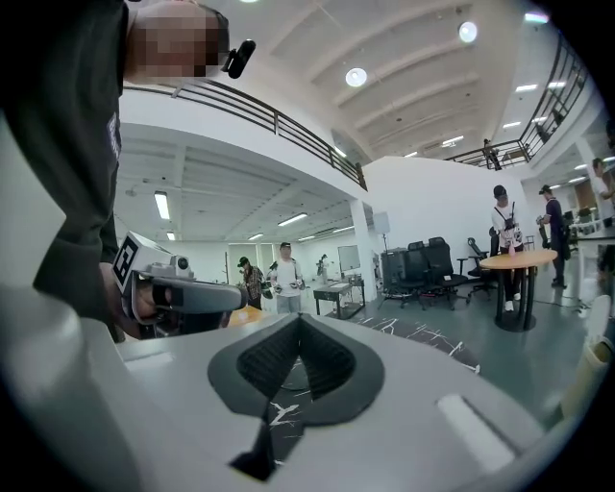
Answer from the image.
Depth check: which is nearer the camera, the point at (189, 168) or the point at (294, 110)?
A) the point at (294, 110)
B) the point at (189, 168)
B) the point at (189, 168)
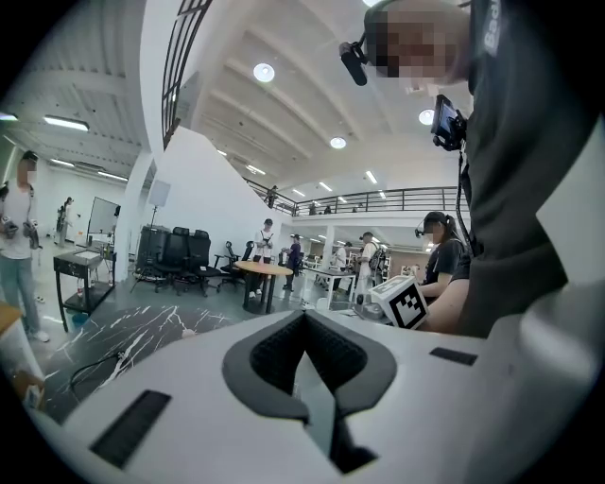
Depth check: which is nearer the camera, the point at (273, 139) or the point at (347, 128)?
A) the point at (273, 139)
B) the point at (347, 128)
B) the point at (347, 128)
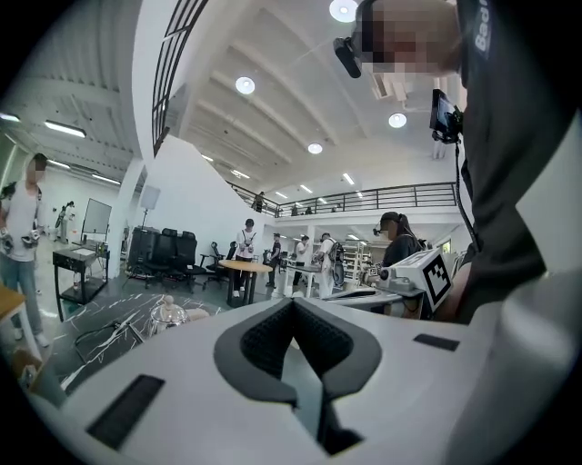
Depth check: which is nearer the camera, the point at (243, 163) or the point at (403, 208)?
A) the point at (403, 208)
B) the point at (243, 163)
A) the point at (403, 208)
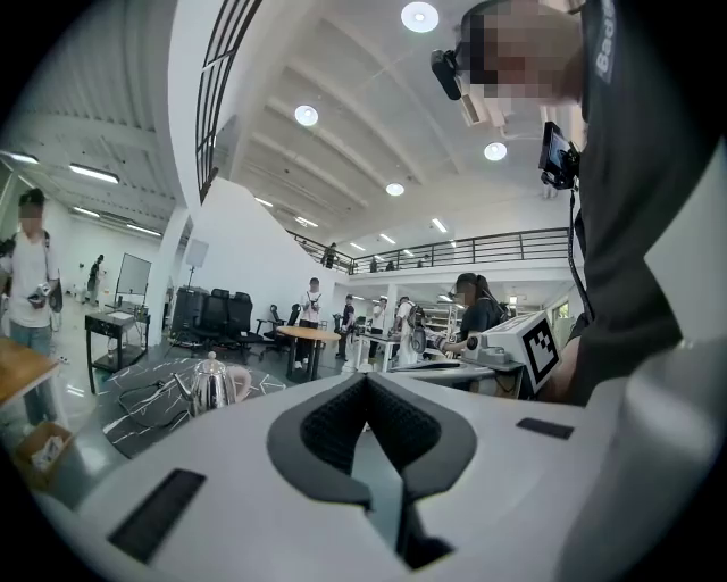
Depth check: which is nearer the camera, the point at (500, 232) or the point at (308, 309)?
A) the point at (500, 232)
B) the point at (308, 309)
B) the point at (308, 309)
